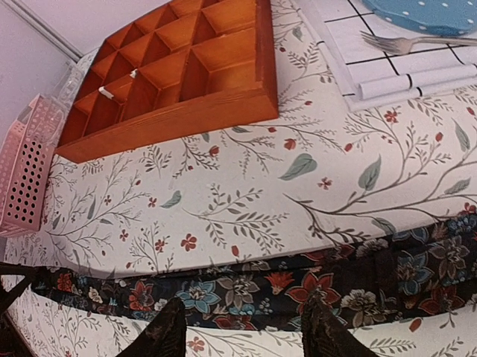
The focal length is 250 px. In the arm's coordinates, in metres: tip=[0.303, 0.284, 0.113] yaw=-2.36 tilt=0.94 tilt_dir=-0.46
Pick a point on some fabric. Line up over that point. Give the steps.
Fabric: at (416, 273)
Where the gripper would land: (292, 295)
Gap right in the image ≈ 0.089 m
Gap up in the image ≈ 0.003 m
Image right, in the arm's axes = (cos(yaw), sin(yaw)) = (cos(-2.36), sin(-2.36)) = (-0.710, -0.704)
Image up, in the arm's axes = (-sin(yaw), cos(yaw)) = (0.704, -0.710)
Move = gap right * image right + gap up * image up = 0.089 * (-0.710, -0.704) + 0.003 * (0.704, -0.710) = (-0.061, -0.065) m
Goal = tip + move = (0.303, 0.284) + (-0.061, -0.065) = (0.242, 0.219) m
Length of the move = sqrt((-0.061)^2 + (-0.065)^2) = 0.089 m
Already lined up (within 0.02 m)? 0.089 >= 0.02, so no
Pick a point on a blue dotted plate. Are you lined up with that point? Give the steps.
Blue dotted plate: at (414, 16)
Where the gripper would land: (292, 295)
Gap right in the image ≈ 0.186 m
Gap up in the image ≈ 0.258 m
Image right, in the arm's axes = (cos(yaw), sin(yaw)) = (cos(-2.36), sin(-2.36)) = (-0.710, -0.704)
Image up, in the arm's axes = (-sin(yaw), cos(yaw)) = (0.704, -0.710)
Move = gap right * image right + gap up * image up = 0.186 * (-0.710, -0.704) + 0.258 * (0.704, -0.710) = (0.050, -0.314) m
Goal = tip + move = (0.303, 0.284) + (0.050, -0.314) = (0.353, -0.030) m
Length of the move = sqrt(0.050^2 + (-0.314)^2) = 0.318 m
Lined up (within 0.02 m)? 0.318 >= 0.02, so no
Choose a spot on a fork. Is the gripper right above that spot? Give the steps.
Fork: at (399, 46)
Where the gripper would land: (292, 295)
Gap right in the image ≈ 0.146 m
Gap up in the image ≈ 0.218 m
Image right, in the arm's axes = (cos(yaw), sin(yaw)) = (cos(-2.36), sin(-2.36)) = (-0.710, -0.704)
Image up, in the arm's axes = (-sin(yaw), cos(yaw)) = (0.704, -0.710)
Move = gap right * image right + gap up * image up = 0.146 * (-0.710, -0.704) + 0.218 * (0.704, -0.710) = (0.050, -0.258) m
Goal = tip + move = (0.303, 0.284) + (0.050, -0.258) = (0.353, 0.026) m
Length of the move = sqrt(0.050^2 + (-0.258)^2) = 0.263 m
Lined up (within 0.02 m)? 0.263 >= 0.02, so no
